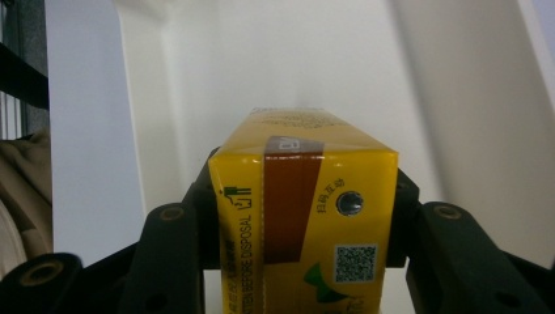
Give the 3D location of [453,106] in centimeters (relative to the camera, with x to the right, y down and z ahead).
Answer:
(10.0, -2.8, 15.9)

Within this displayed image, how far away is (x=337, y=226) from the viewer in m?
0.071

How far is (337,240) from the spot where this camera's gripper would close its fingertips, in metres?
0.044

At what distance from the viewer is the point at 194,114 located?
21.3 cm

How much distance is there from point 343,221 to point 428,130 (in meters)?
0.140

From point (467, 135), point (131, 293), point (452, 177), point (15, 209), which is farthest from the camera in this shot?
point (15, 209)

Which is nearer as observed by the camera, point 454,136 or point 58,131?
point 454,136

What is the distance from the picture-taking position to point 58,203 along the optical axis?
0.227 metres

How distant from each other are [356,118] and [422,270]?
134mm

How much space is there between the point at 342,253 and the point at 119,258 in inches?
2.16

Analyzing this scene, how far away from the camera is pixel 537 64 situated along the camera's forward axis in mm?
104

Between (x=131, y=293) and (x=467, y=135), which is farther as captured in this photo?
(x=467, y=135)

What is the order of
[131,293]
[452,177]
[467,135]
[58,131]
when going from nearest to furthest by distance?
[131,293] → [467,135] → [452,177] → [58,131]

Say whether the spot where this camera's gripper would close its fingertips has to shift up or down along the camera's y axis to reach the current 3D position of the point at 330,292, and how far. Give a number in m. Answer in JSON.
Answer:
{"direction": "down", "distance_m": 0.029}

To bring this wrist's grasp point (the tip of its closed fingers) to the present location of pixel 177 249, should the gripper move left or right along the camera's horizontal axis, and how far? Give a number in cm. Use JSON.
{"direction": "left", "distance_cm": 3.0}

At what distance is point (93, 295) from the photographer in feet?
0.204

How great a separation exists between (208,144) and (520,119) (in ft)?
0.578

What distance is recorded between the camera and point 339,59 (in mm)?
198

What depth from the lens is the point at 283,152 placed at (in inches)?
2.68

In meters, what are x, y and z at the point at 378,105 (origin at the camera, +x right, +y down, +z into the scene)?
(0.068, -0.034, 0.190)

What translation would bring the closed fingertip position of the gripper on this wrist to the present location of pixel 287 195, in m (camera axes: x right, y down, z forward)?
(-0.006, 0.003, -0.043)

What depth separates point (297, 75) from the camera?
0.202 meters

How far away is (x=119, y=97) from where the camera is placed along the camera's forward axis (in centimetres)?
22.7

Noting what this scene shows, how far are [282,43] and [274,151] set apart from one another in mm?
159

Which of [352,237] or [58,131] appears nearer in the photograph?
[352,237]

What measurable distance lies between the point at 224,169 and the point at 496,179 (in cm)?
13.8

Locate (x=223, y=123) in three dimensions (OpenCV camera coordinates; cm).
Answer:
(-3.9, -2.4, 20.8)
